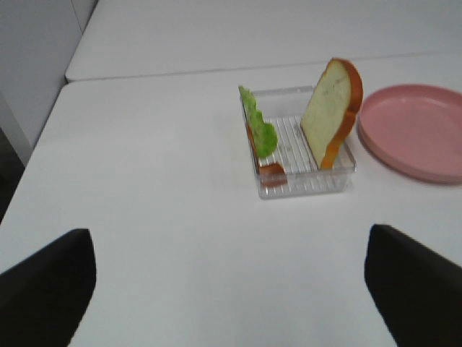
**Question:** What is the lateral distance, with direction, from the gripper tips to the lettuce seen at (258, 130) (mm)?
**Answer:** 49 millimetres right

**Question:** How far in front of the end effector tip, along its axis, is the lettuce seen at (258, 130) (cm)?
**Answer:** 42.1 centimetres

